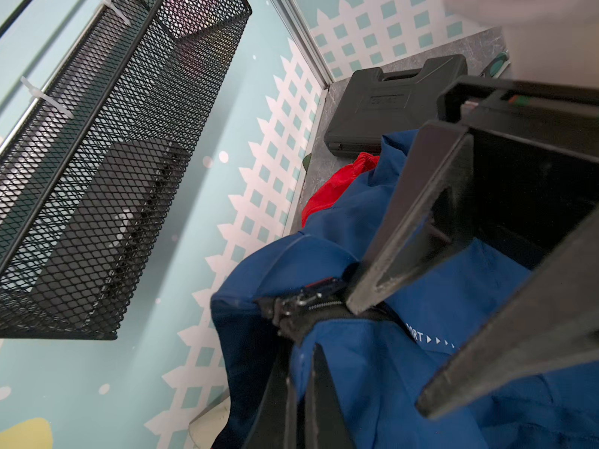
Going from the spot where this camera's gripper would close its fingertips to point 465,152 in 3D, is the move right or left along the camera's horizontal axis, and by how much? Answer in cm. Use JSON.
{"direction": "right", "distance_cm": 6.2}

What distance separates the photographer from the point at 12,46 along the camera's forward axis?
0.875 ft

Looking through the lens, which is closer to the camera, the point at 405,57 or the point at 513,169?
the point at 513,169

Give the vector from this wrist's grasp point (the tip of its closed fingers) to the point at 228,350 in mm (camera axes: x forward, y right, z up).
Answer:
(0, -27, 3)

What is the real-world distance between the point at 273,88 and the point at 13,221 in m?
0.508

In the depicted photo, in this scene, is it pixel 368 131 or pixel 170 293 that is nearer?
pixel 170 293

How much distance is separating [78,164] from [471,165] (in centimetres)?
24.0

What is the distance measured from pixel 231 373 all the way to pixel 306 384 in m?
0.039

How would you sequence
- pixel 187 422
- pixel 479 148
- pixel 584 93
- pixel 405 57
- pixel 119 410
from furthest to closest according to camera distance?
pixel 405 57 → pixel 187 422 → pixel 119 410 → pixel 479 148 → pixel 584 93

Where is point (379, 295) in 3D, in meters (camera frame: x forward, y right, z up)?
(0.105, 0.033, -0.028)

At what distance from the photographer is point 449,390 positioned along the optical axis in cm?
7.8

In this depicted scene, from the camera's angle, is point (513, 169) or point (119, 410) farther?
point (119, 410)

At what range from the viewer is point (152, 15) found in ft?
0.657

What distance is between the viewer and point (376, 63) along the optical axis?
26.49 inches

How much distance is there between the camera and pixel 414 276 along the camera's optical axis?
4.43 inches

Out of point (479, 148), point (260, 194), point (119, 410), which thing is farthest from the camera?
point (260, 194)

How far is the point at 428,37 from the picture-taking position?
22.87 inches

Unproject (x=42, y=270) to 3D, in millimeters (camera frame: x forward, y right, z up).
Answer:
(163, -167, -28)

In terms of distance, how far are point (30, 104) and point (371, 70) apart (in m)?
0.556

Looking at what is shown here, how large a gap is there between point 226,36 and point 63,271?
10.47 inches

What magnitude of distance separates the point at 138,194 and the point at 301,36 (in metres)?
0.625

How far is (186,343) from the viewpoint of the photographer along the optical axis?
16.84 inches

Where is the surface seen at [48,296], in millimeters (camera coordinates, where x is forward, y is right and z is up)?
(164, -163, -44)

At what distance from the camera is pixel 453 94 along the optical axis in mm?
102

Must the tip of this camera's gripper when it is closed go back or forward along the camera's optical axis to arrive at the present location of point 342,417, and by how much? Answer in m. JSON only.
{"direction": "back", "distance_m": 0.031}

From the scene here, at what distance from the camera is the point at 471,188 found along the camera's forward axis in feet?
0.343

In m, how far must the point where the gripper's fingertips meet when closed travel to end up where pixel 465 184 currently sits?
0.092
